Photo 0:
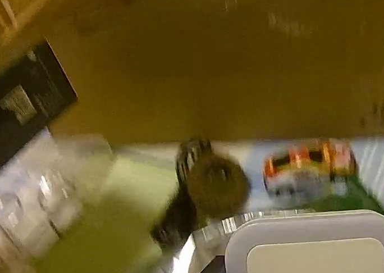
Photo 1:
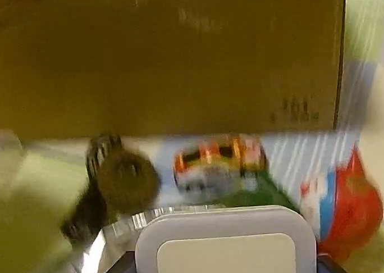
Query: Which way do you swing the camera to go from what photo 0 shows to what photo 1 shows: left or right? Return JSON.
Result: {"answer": "right"}
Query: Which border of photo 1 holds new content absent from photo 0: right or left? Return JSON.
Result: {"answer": "right"}
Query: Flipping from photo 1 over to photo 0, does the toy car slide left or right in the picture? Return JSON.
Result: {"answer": "right"}
